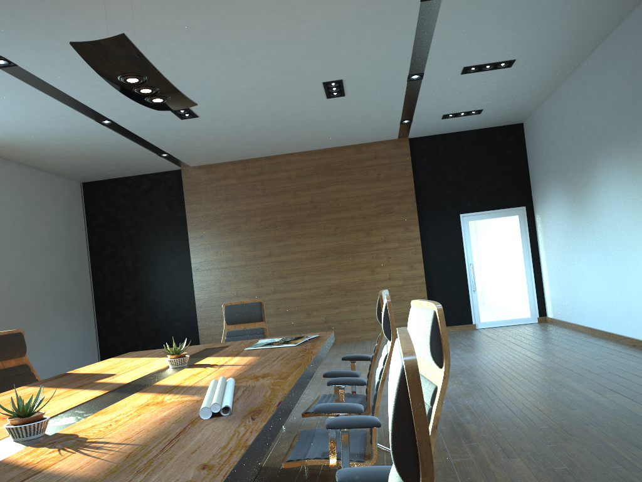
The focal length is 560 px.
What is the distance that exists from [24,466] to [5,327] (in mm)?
7905

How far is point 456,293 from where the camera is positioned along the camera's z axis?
1041 centimetres

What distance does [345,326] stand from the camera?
10.5 metres

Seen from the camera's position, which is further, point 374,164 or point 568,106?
point 374,164

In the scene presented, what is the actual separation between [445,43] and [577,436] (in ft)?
14.6

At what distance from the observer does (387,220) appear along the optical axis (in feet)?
34.3

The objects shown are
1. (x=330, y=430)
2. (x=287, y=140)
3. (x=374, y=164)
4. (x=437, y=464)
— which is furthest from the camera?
(x=374, y=164)

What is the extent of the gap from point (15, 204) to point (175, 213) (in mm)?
2852

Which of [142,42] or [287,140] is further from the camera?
[287,140]

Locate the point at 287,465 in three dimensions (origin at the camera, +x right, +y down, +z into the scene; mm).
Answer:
(-152, 904, 2521)

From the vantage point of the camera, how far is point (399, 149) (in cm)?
1045

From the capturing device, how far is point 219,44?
5613 mm

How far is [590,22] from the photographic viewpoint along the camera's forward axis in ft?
20.1

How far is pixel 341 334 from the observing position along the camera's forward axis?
10508 mm

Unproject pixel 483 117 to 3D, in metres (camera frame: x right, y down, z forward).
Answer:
(2.80, -2.58, 9.59)

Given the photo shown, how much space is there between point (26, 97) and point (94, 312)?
5.58m

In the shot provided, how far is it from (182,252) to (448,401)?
718cm

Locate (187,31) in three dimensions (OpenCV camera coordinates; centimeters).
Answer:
(-126, -223, 526)

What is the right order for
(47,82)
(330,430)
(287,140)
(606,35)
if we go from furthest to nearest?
(287,140) > (606,35) > (47,82) > (330,430)

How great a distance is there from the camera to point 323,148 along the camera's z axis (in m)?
10.6

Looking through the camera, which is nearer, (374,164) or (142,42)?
(142,42)

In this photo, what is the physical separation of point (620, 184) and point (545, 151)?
2.73 meters

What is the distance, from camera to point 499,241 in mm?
10370
